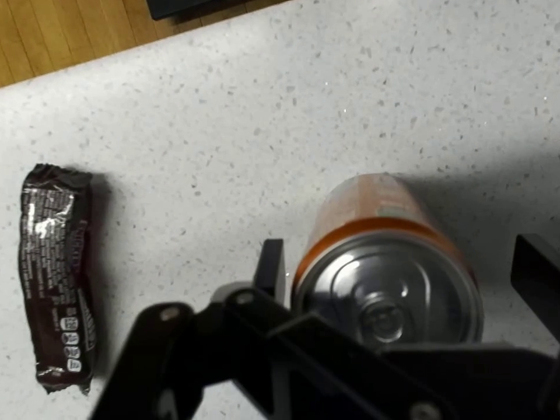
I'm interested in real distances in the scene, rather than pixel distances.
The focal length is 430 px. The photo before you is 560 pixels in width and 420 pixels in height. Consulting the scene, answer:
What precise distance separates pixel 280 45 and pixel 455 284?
0.483ft

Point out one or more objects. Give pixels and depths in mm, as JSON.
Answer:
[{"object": "bar", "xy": [59, 280], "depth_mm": 222}]

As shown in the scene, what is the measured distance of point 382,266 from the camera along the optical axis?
0.115 meters

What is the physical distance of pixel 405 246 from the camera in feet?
0.370

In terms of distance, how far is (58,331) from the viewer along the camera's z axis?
0.763 feet

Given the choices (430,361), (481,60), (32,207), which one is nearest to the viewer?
(430,361)

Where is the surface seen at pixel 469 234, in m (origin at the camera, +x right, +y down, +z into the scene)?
(0.097, 0.013, 0.211)

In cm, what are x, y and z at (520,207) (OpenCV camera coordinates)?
(12.0, -0.1, 20.5)

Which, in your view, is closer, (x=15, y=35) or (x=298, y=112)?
(x=298, y=112)

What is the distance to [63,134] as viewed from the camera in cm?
23.6

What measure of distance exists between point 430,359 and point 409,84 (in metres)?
0.147

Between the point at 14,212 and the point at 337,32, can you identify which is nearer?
the point at 337,32

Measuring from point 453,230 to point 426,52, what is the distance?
0.088 m

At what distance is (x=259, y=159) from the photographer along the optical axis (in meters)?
0.221

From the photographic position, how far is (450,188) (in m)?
0.209

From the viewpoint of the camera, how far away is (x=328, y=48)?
0.674ft

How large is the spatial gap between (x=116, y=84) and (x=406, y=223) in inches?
6.87

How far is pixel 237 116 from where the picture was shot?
8.62 inches
